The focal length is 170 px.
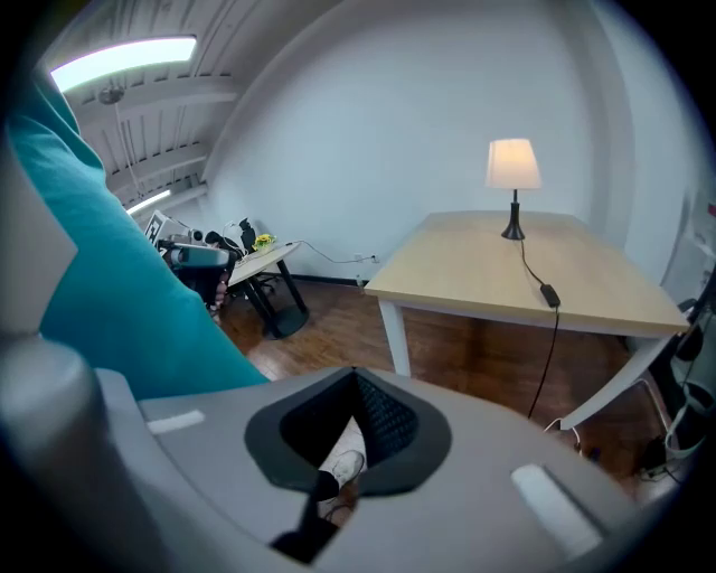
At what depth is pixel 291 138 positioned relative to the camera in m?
1.44

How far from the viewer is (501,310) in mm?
324

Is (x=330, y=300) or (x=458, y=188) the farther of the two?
(x=330, y=300)

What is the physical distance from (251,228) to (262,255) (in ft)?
4.63

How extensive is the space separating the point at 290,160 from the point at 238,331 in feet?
7.33

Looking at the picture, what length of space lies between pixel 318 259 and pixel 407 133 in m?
1.68

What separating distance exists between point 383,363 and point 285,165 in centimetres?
228.2

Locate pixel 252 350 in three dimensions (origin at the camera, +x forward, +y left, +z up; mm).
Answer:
(1583, 1139, -735)

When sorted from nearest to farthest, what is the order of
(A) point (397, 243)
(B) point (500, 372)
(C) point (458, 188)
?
(B) point (500, 372)
(C) point (458, 188)
(A) point (397, 243)

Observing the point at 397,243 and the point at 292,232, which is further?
the point at 292,232

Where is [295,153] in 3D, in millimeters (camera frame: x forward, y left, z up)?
(1533, 679, 1422)

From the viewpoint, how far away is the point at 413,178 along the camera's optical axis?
1.18 meters

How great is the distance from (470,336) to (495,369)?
29.3cm

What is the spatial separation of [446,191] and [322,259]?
62.09 inches

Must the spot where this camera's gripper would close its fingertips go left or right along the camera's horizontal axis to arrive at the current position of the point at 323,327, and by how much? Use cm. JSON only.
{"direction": "left", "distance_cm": 32.5}

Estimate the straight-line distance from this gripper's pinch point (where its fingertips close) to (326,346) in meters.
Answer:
1.43

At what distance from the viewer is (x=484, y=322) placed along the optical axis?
1073 mm

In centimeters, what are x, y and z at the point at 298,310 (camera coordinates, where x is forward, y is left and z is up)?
(192.5, 70.5, -32.7)

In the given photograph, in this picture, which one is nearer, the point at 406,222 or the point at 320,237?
the point at 406,222

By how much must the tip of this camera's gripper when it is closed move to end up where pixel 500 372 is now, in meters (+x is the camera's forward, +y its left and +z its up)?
(0.663, -0.872, -0.487)

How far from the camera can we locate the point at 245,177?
209.9cm

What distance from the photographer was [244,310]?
2.37m

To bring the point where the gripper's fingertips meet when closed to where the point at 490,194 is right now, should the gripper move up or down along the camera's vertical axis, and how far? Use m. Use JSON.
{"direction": "up", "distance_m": 0.690}

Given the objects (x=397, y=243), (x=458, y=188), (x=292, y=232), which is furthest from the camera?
(x=292, y=232)

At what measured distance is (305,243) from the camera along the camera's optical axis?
214.6cm

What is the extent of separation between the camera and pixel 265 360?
1.43 metres

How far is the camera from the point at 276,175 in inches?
70.98
